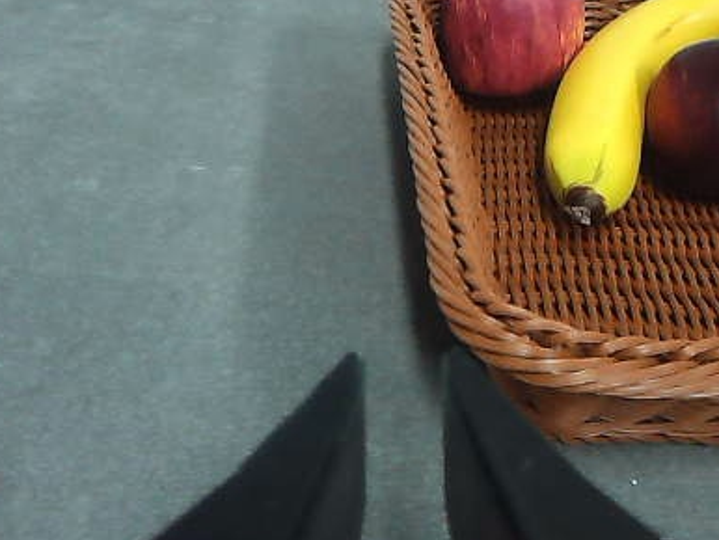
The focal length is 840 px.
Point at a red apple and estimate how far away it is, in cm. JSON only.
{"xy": [513, 23], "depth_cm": 37.9}
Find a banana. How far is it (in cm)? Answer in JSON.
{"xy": [596, 118], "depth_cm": 33.7}
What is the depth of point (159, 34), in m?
0.464
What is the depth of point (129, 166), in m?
0.356
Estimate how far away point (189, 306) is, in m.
0.291
